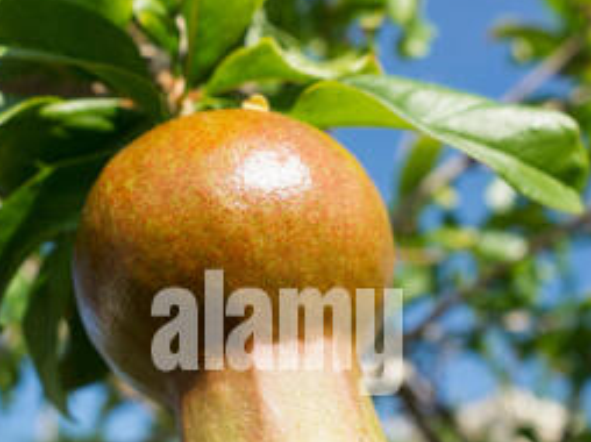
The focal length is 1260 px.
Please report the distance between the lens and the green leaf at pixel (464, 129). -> 183 millimeters.
